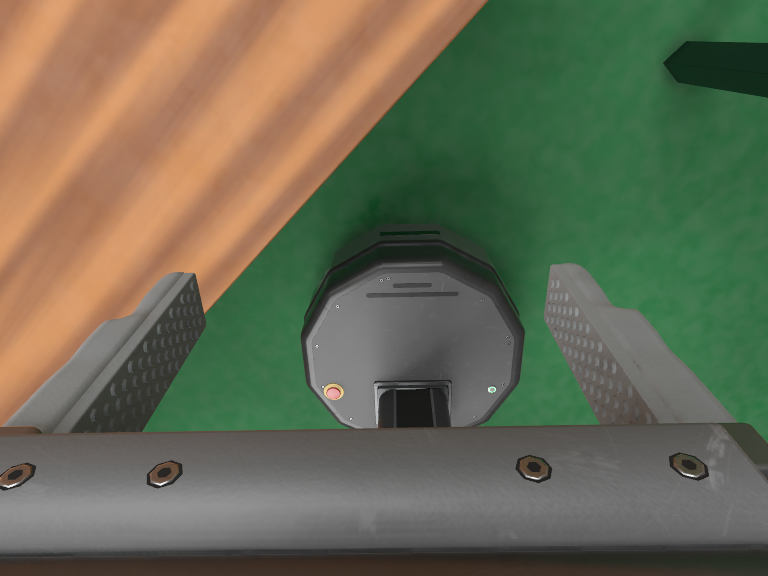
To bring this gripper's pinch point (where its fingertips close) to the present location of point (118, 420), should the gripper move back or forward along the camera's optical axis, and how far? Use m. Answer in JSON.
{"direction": "back", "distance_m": 0.051}

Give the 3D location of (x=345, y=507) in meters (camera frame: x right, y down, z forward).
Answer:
(-0.005, 0.028, 0.064)

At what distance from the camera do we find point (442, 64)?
44.07 inches

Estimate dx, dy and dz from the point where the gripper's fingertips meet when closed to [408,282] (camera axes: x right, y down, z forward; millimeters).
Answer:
(55, -14, 906)

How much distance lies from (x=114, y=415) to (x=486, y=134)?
117.8 cm

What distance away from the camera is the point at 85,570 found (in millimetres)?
57

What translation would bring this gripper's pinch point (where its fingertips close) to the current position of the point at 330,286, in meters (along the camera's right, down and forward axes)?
(-0.112, -0.006, 0.931)

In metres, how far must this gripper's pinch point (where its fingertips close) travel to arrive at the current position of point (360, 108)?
0.191

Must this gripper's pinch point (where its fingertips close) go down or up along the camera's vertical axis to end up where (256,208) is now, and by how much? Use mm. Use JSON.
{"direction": "up", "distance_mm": 57}

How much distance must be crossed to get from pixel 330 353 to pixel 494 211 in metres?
0.536

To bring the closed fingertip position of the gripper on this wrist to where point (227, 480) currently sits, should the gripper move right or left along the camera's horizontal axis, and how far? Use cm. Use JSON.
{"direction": "left", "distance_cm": 1.8}

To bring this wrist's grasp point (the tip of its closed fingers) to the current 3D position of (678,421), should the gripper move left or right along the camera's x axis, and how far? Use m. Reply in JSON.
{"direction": "right", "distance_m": 0.058}

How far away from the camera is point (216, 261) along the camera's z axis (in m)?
0.364

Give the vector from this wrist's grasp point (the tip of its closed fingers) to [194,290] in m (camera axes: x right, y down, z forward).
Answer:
(-0.056, -0.002, -0.005)

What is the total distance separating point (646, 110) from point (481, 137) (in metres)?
0.375

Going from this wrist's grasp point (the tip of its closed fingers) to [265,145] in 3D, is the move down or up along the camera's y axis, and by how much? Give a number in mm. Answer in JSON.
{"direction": "up", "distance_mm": 94}

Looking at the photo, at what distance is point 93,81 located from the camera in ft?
1.022

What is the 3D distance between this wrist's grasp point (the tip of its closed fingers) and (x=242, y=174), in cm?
20.9

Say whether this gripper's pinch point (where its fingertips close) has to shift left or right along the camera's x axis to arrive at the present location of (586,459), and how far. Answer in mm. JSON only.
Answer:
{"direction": "right", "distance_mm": 31}

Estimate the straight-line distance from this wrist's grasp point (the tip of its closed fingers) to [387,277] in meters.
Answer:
0.902
